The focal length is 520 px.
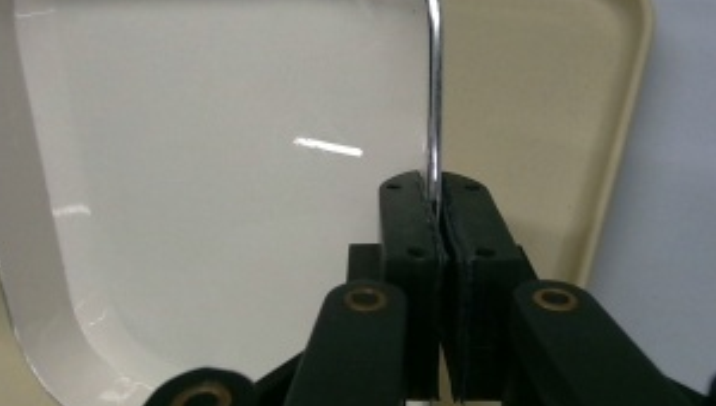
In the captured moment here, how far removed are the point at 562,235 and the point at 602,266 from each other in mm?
14

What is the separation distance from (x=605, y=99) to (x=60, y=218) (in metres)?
0.189

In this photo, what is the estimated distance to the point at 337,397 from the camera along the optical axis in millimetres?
54

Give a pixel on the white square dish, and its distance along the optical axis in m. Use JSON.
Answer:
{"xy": [201, 137], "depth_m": 0.163}

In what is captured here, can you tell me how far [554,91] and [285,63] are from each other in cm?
9.3

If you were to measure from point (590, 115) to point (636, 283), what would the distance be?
5.6 centimetres

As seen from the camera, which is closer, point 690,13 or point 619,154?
point 619,154

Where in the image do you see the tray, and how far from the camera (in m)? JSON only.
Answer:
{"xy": [547, 77], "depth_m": 0.177}

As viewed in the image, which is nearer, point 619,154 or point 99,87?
point 619,154

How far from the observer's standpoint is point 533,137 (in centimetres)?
17.1

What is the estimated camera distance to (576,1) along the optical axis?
184 millimetres

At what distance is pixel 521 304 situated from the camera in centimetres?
6.9

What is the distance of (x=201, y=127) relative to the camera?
16.2 cm

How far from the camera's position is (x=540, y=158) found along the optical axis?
167mm

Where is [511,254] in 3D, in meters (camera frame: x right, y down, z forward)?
(0.023, 0.008, 0.077)

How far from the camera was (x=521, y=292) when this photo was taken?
2.79 inches

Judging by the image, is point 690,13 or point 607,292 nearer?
point 607,292

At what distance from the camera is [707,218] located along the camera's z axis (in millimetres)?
144

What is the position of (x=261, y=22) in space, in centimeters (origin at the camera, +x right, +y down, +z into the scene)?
(-2.7, -5.0, 14.3)
